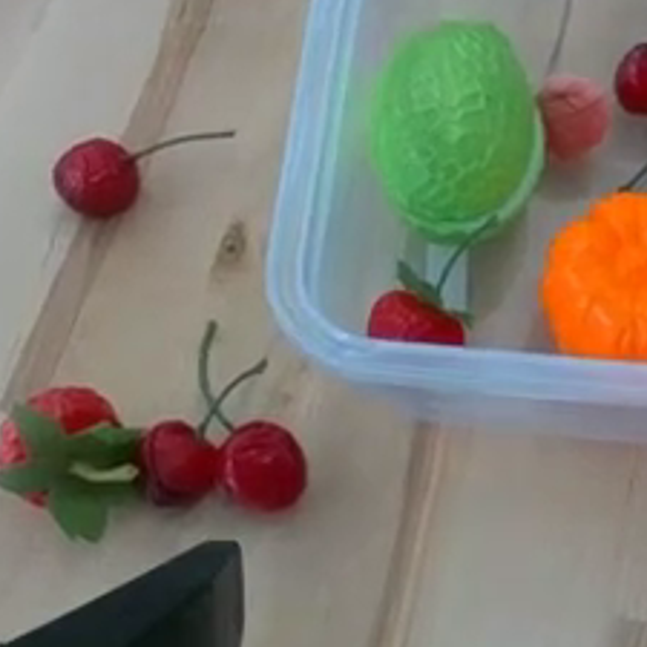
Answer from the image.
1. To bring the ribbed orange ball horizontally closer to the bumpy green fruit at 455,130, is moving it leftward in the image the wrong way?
no
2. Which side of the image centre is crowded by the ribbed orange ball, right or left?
right
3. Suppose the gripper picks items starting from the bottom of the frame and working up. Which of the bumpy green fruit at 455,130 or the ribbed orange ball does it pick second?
the bumpy green fruit
